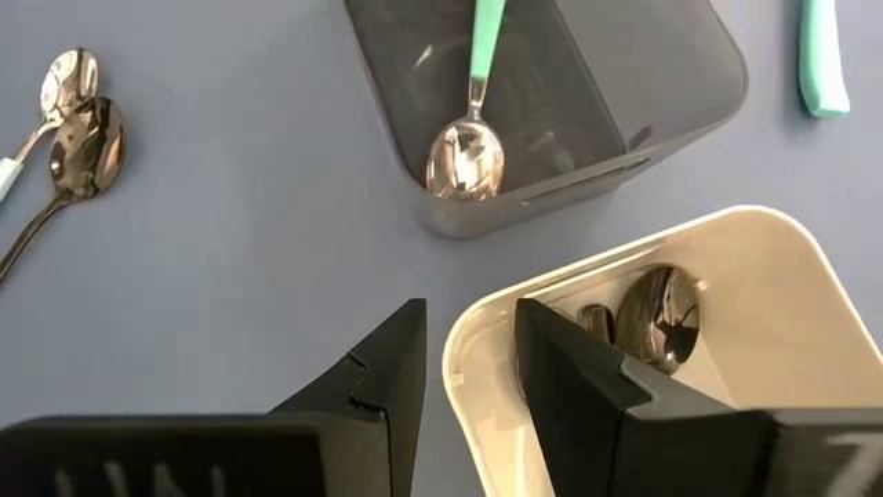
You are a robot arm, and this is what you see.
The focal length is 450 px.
What lateral offset separates the white tray at pixel [773, 289] from the gripper's fingertips in centimetres? Roughly is fine.

12 centimeters right.

The white tray at pixel [773, 289] — how far ahead of the fingertips along the approach axis in centimetres? Roughly is fine.

6 centimeters.

